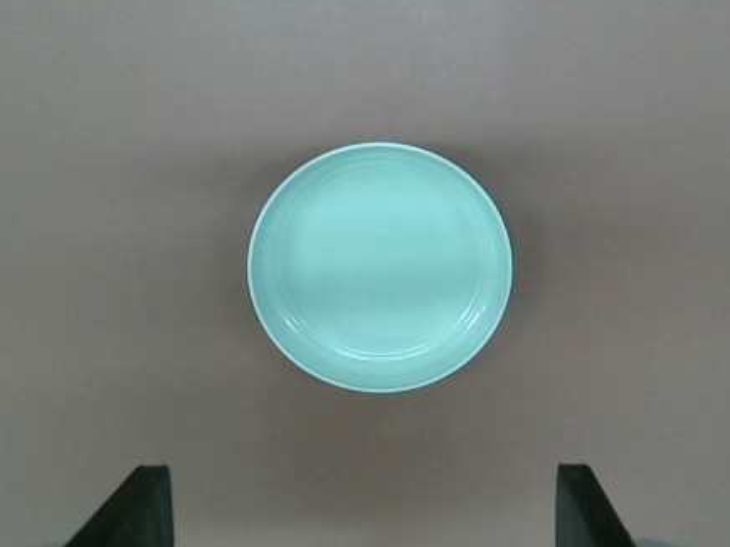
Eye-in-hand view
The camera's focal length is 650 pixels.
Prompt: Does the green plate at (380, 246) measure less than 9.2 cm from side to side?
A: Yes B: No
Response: B

